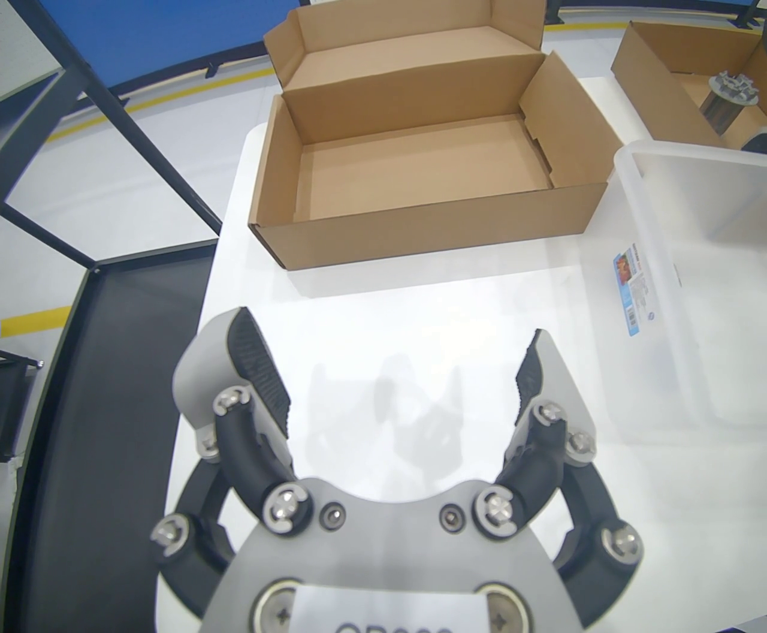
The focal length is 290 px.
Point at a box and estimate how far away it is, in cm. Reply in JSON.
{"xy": [422, 126], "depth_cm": 35.9}
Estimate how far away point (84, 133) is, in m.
1.376
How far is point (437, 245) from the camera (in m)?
0.270
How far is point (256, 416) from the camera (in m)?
0.083
